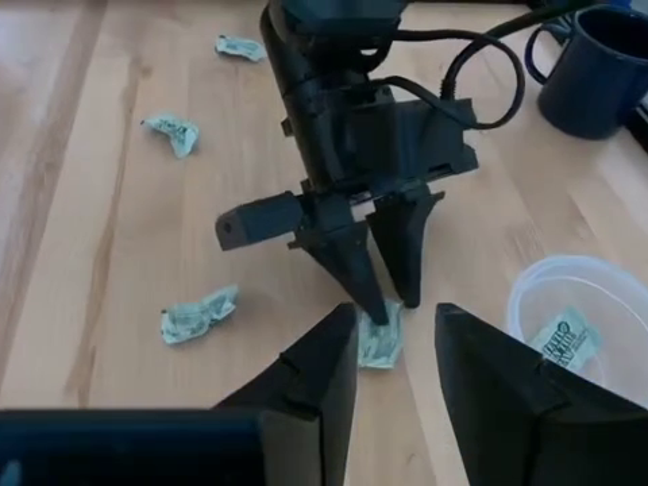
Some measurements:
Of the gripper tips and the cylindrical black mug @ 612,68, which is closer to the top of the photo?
The cylindrical black mug @ 612,68
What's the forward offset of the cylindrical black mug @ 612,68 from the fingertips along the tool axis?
32.1 cm
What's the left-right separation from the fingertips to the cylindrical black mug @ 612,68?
Right by 22.0 cm
